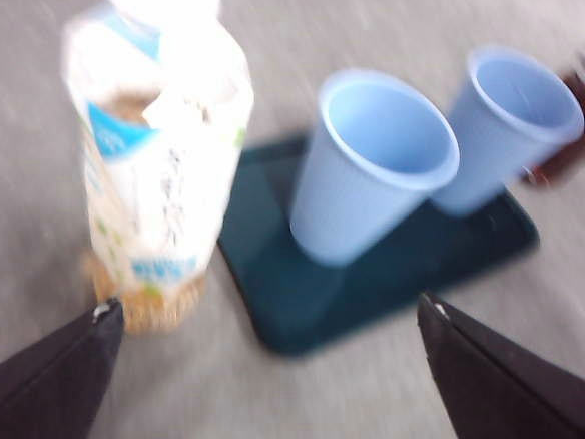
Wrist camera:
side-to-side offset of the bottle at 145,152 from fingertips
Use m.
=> left by 0.043
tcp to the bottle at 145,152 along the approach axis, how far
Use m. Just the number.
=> 0.041
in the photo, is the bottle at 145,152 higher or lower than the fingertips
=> higher
